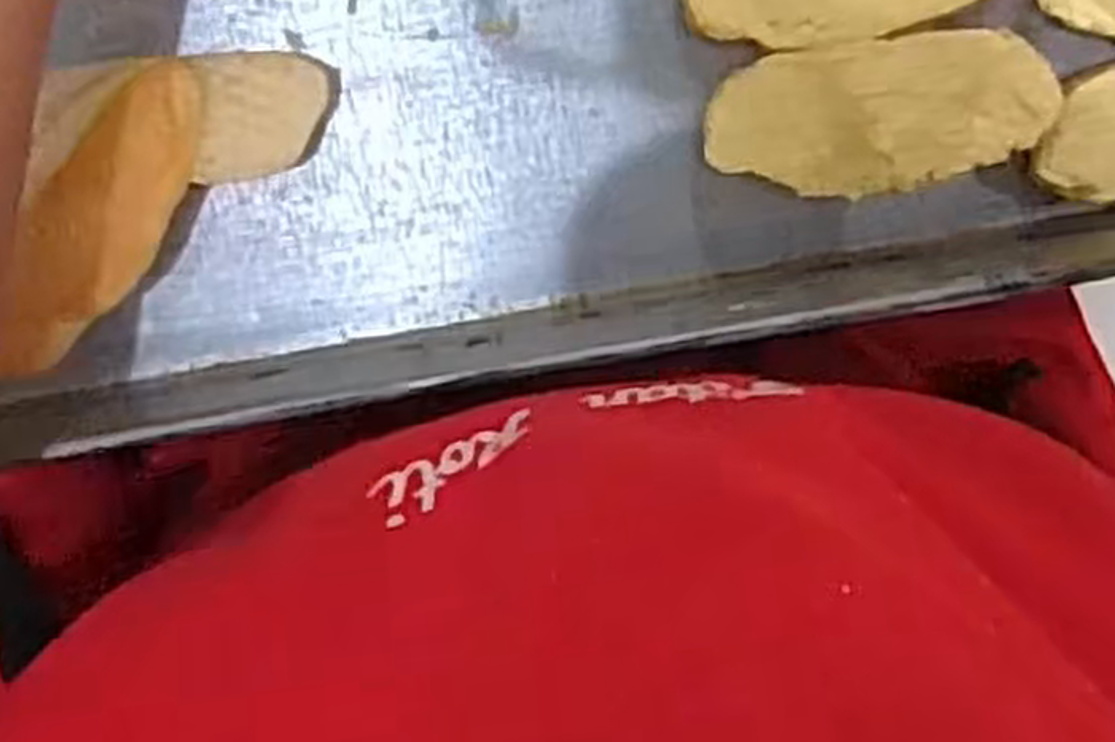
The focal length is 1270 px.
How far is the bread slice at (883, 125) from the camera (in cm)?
35.8
